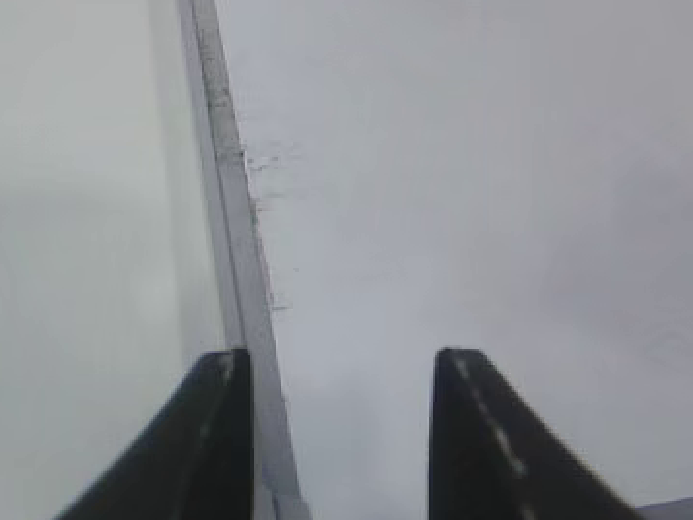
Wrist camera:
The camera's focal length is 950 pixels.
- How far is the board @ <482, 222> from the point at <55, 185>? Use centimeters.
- 18.2 centimeters
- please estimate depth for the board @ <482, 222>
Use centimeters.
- 38.6 centimeters
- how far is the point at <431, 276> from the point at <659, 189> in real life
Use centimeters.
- 10.4 centimeters
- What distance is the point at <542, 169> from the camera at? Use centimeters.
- 40.1 centimeters
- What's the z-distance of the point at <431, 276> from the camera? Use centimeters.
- 37.2 centimeters
